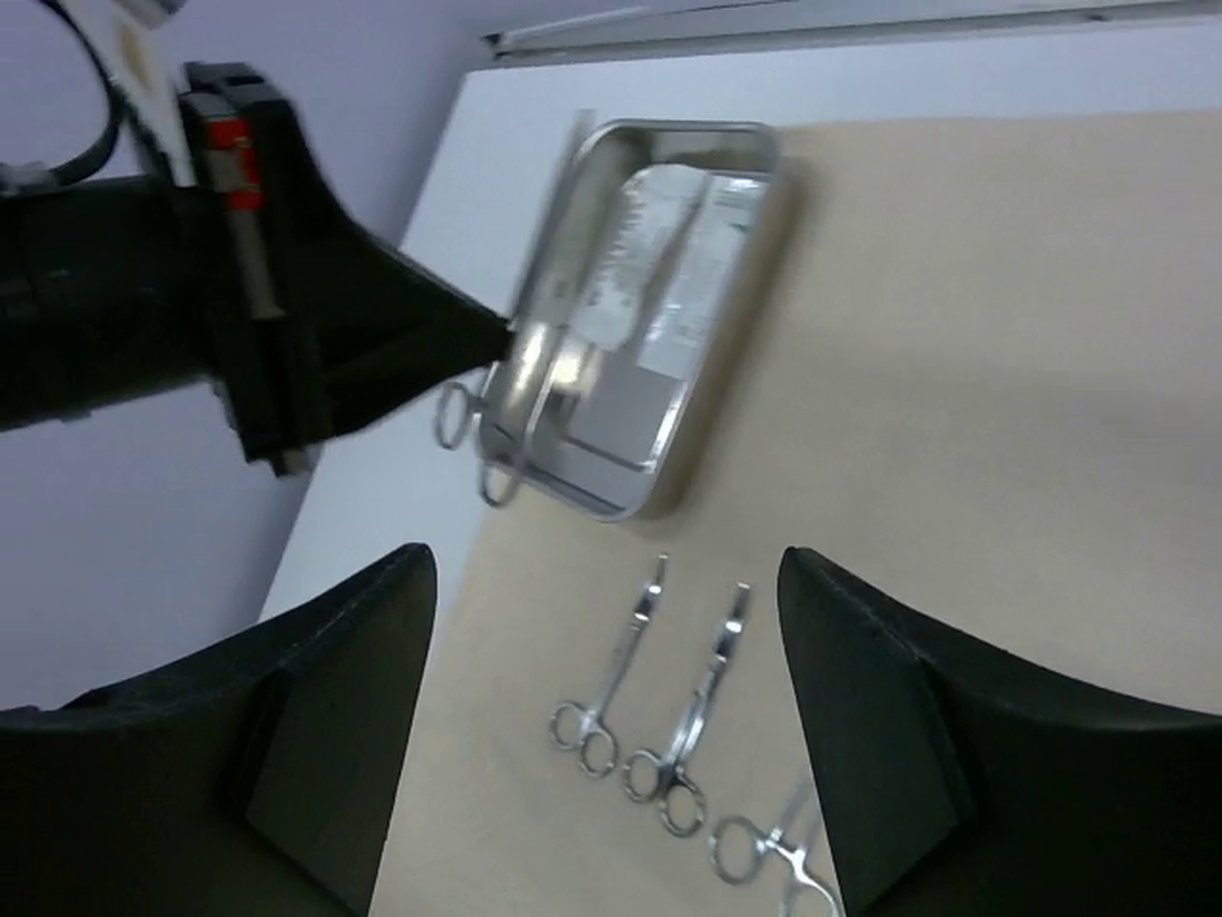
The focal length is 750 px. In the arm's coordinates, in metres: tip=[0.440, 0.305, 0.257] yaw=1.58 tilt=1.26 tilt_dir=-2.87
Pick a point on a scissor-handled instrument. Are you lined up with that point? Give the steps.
Scissor-handled instrument: pixel (669, 768)
Going straight down, the gripper lands at: (946, 624)
Offset right in the picture ≈ -0.150 m
Offset up in the picture ≈ -0.070 m
Picture right, in the arm's axes = (cos(yaw), sin(yaw)) = (cos(1.58), sin(1.58)) = (-0.009, 1.000)
Picture up, in the arm's axes = (-sin(yaw), cos(yaw)) = (-1.000, -0.009)
Move = offset right · picture right + offset up · picture up = -0.150 · (-0.009, 1.000) + (-0.070) · (-1.000, -0.009) = (0.071, -0.149) m
New position = tip + move = (0.440, 0.305) + (0.071, -0.149) = (0.511, 0.156) m
Length of the move = √(0.071² + (-0.149)²) = 0.165 m
Lined up (within 0.02 m)? 0.165 ≥ 0.02, so no
